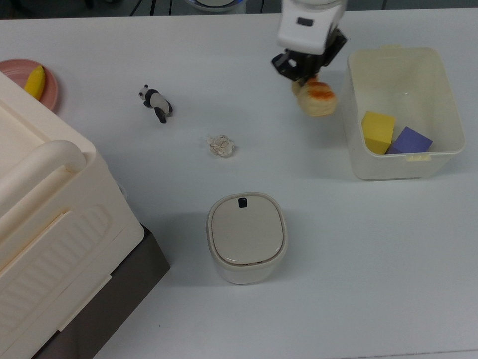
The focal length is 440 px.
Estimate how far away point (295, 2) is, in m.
0.583
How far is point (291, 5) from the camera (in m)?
0.584
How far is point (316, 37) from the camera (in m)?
0.574
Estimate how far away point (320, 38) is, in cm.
57.4
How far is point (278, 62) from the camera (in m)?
0.702
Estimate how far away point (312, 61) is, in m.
0.736
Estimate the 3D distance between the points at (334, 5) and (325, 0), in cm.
1.6
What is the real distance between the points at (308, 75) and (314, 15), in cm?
20.1
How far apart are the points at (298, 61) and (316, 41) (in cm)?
13.5
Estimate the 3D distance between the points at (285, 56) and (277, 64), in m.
0.018
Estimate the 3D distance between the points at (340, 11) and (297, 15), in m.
0.061
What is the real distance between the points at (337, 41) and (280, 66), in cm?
10.8
